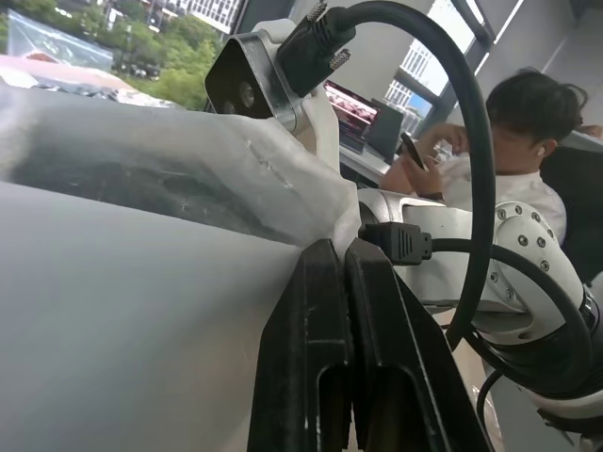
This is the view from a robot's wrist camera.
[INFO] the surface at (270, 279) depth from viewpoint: 91 mm
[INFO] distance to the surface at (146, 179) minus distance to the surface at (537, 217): -111 mm
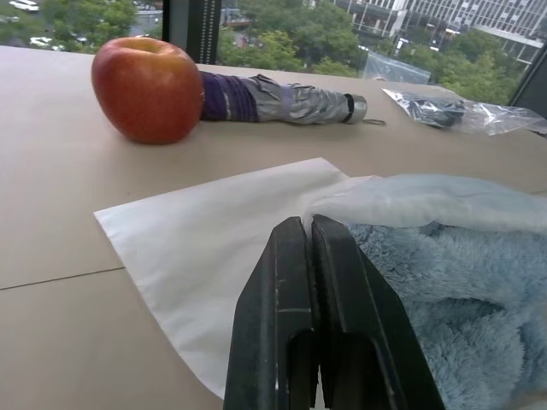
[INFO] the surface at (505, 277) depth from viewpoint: 99 mm
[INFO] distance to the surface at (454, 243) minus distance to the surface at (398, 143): -332 mm
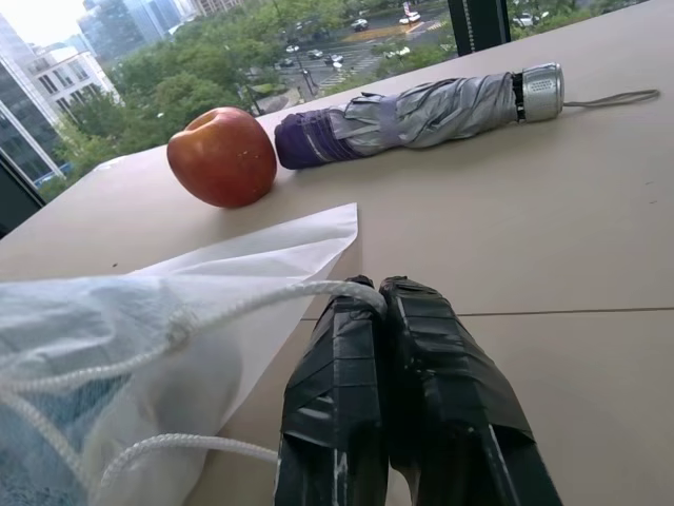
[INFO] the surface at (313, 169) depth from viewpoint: 374 mm
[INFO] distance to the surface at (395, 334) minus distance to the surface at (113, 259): -322 mm
